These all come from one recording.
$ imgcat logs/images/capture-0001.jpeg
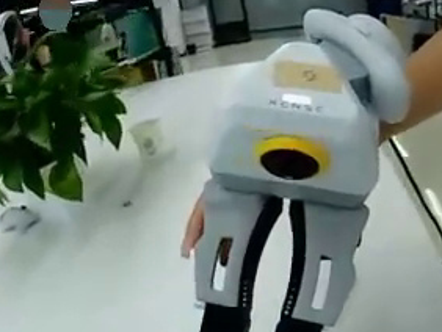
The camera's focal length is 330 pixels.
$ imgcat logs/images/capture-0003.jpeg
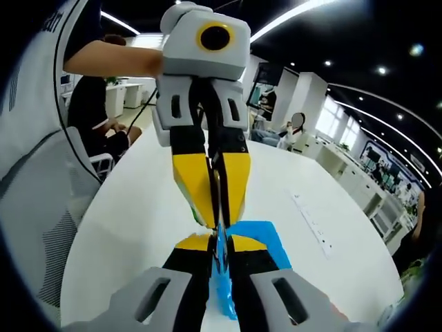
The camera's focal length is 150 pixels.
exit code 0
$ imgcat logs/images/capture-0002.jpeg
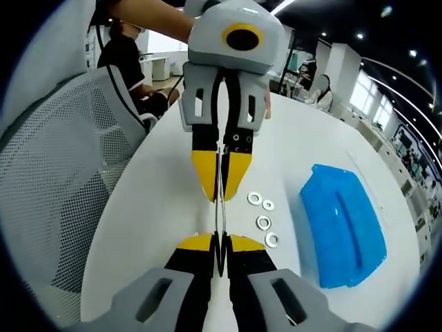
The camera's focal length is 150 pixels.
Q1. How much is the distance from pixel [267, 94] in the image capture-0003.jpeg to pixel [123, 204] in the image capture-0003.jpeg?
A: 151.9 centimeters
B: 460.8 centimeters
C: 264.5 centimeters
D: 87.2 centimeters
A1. C: 264.5 centimeters

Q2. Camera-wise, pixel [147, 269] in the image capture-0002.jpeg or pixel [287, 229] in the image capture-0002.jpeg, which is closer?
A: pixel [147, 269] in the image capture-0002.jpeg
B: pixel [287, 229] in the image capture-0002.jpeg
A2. A: pixel [147, 269] in the image capture-0002.jpeg

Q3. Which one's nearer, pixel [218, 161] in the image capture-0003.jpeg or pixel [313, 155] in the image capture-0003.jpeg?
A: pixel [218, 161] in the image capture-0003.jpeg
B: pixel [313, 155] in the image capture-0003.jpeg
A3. A: pixel [218, 161] in the image capture-0003.jpeg

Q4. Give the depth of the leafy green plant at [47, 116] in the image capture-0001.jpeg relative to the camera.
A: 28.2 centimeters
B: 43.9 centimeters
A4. B: 43.9 centimeters

